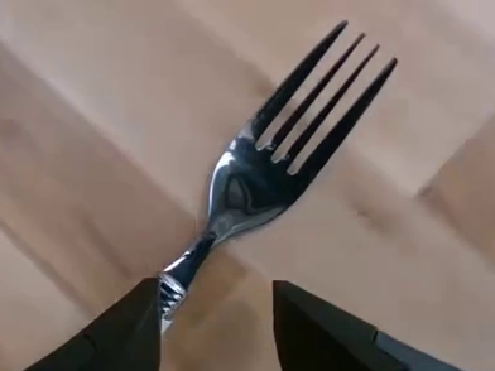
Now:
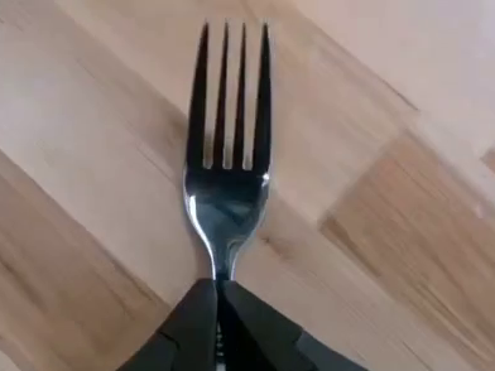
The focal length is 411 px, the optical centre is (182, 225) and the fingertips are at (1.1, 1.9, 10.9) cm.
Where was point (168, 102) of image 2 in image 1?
[257, 68]
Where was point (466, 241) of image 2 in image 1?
out of view
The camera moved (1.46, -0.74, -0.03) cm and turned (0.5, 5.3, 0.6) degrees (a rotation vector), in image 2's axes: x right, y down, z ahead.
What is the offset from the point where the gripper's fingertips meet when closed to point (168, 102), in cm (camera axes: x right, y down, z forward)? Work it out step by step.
Match in image 1: (257, 68)
Lens distortion: small
Corrected for the turn = (257, 68) rotated by (-0.5, -5.3, -0.6) degrees = (216, 73)
Shift in x = 216 - 168 = 48 px
Pixels from centre = 216 - 182 = 34 px
Depth = (focal length * move right - pixels from centre * move ahead) / shift = (411 * 1.46 - 34 * (-0.03)) / 48 = (600.06 - (-1.02)) / 48 = 601.08 / 48 = 12.5 cm
Right of the camera = (x - centre x) * depth / focal length = (168 - 182) * 12.5 / 411 = -0.4 cm
Down from the camera = (y - centre y) * depth / focal length = (102 - 225) * 12.5 / 411 = -3.7 cm
Offset = (right, down, depth) - fingertips = (-0.4, -3.7, 12.5) - (1.1, 1.9, 10.9) = (-1.5, -5.6, 1.6) cm
Is that point where the fingertips would close? no
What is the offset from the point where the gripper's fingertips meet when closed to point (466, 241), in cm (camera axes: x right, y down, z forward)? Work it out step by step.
Match in image 1: out of view, so can't triangulate
Depth by eye ≈ 11.2 cm
Right of the camera = (x - centre x) * depth / focal length = (466 - 182) * 11.2 / 411 = 7.7 cm
Down from the camera = (y - centre y) * depth / focal length = (241 - 225) * 11.2 / 411 = 0.4 cm
Offset = (right, down, depth) - fingertips = (7.7, 0.4, 11.2) - (1.1, 1.9, 10.9) = (6.6, -1.5, 0.3) cm
Is that point where the fingertips would close? no
